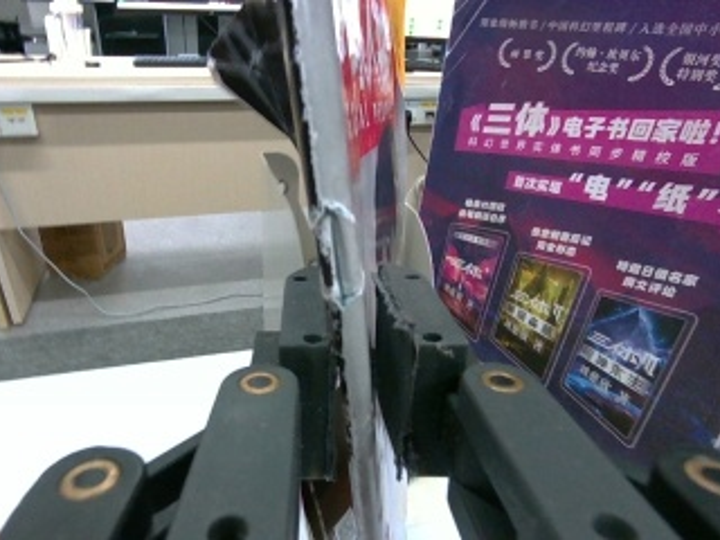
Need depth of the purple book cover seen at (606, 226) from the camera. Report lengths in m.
roughly 0.235 m
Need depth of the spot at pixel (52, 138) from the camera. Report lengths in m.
roughly 1.228 m
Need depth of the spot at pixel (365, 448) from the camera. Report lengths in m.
roughly 0.089 m
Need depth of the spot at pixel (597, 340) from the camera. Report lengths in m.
roughly 0.245 m
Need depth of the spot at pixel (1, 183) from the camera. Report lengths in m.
roughly 1.230 m
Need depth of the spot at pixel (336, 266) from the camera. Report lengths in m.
roughly 0.076 m
